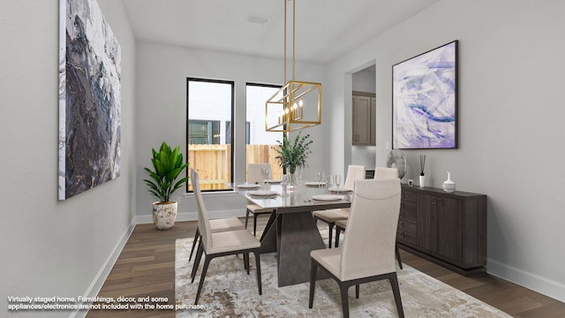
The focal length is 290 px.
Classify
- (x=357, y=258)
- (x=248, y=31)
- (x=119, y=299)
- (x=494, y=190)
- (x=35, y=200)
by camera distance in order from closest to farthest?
(x=35, y=200) < (x=357, y=258) < (x=119, y=299) < (x=494, y=190) < (x=248, y=31)

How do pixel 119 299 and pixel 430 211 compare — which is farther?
pixel 430 211

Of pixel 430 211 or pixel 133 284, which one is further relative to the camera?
pixel 430 211

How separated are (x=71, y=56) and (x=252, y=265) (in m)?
2.28

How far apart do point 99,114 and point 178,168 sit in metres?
2.09

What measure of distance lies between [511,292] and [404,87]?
2.47 meters

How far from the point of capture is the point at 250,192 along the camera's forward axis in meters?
2.84

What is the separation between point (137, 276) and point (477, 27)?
4.06 meters

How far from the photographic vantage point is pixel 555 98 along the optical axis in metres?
2.34

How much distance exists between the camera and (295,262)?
255cm

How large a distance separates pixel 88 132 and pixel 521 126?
3490mm

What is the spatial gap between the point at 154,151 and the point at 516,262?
14.6 ft

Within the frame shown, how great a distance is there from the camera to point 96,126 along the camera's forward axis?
7.37 ft

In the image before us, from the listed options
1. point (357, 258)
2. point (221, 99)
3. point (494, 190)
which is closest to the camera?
point (357, 258)

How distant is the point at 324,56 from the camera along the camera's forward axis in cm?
539

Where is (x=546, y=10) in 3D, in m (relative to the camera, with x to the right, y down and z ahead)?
(2.16, -1.22, 2.41)

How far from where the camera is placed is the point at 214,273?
2.75 metres

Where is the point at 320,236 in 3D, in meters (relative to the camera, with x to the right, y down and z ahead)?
(0.34, 0.70, 2.66)

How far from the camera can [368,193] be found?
1.74 metres

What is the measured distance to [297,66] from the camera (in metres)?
5.66

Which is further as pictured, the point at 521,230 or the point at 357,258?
the point at 521,230

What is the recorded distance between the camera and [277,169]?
5.62 m

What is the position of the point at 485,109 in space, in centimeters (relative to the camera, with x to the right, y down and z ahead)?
(199, -49, 287)
